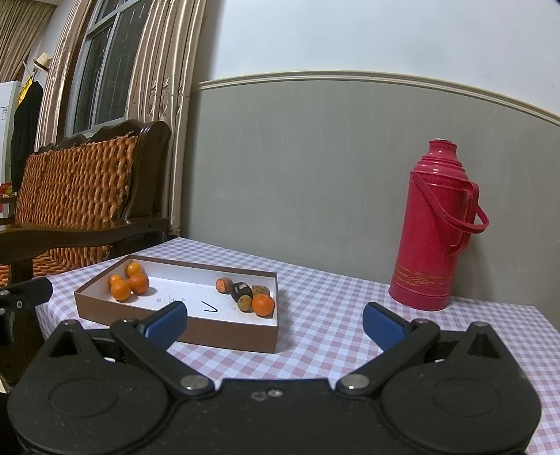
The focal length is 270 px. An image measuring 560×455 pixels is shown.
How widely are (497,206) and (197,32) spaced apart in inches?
44.44

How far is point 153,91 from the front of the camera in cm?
84.8

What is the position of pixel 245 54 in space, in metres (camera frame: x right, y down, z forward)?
(-0.118, -0.605, 0.808)

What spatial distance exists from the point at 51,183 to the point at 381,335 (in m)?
1.58

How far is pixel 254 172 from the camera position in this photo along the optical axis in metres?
0.82

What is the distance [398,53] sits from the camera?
616mm

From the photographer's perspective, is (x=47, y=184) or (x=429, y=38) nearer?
(x=429, y=38)

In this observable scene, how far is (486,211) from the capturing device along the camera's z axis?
1.856 ft

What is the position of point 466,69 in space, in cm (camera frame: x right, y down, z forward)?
(53.1, -45.7, 54.1)

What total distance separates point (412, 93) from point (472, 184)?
328mm

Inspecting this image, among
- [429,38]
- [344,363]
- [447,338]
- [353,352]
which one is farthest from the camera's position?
[429,38]

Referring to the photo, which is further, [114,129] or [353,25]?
[114,129]

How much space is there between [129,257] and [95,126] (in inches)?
52.24

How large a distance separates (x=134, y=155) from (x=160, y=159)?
96 mm

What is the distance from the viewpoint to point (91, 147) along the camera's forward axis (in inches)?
35.70

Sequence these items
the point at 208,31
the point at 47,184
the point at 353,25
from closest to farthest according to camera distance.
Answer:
the point at 353,25, the point at 208,31, the point at 47,184

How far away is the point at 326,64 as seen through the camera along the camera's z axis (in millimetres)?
706

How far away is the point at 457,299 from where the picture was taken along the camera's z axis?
1.886ft

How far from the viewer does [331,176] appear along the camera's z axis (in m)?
0.73

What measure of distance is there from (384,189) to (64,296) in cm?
78.0

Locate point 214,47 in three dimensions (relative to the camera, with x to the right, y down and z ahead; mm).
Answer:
(-244, -690, 853)

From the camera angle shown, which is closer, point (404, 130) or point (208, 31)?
point (404, 130)

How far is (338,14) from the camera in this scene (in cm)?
66.3
